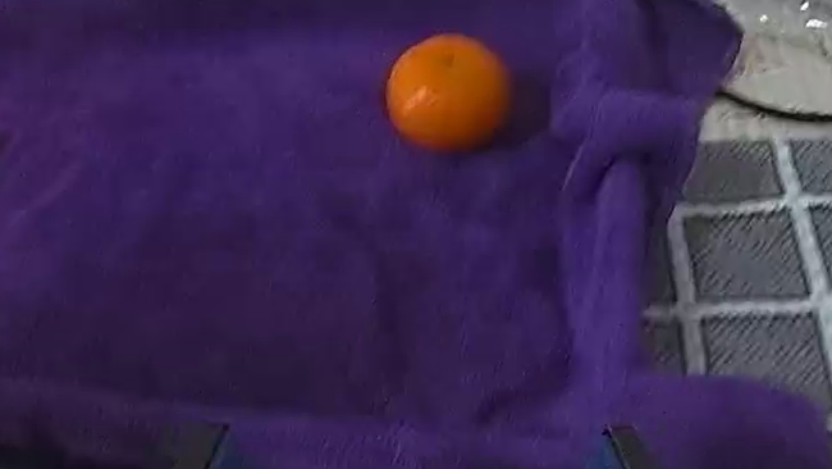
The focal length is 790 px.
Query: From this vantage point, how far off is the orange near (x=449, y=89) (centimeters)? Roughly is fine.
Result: Its depth is about 25 cm.
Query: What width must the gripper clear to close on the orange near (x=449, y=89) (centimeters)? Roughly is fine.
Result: I'd estimate 4 cm.
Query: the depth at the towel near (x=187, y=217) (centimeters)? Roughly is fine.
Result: I'd estimate 26 cm.
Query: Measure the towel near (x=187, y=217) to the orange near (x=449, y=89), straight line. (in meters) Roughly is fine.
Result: Around 0.10 m, point to point.
